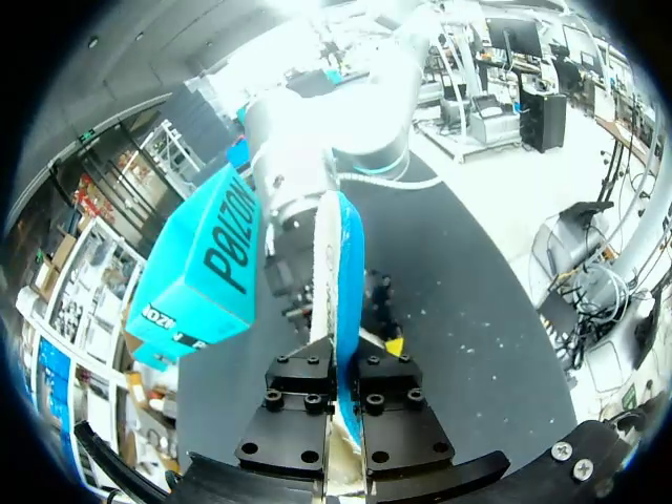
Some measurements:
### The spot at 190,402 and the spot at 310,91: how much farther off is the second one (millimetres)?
Looks like 1319 millimeters.

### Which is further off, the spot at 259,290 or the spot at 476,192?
The spot at 476,192 sits farther back.

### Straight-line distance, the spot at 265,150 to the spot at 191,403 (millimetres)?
The distance is about 480 millimeters.

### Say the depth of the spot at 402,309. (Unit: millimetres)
It's roughly 269 millimeters from the lens.

